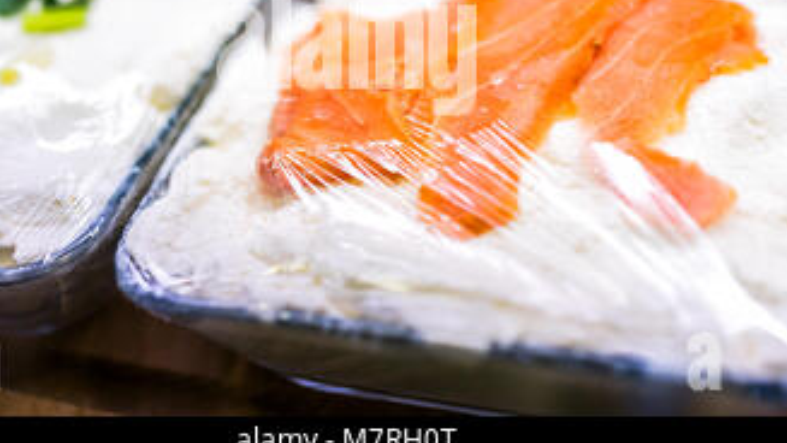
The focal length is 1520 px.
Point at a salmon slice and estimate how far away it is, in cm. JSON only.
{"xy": [509, 92], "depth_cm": 38.6}
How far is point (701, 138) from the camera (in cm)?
37.3
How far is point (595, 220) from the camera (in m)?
0.358
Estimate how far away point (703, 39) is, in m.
0.396
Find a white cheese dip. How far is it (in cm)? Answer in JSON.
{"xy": [559, 201], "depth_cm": 36.3}
